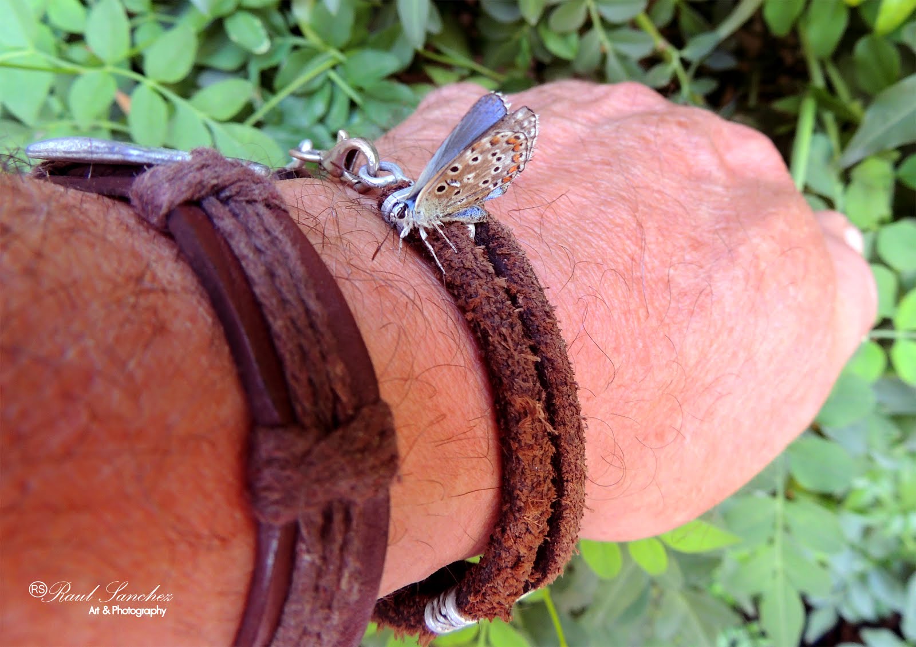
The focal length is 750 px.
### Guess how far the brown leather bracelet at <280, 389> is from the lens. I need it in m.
Depth: 0.090 meters.

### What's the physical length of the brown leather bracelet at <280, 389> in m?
I'd put the brown leather bracelet at <280, 389> at 0.065 meters.

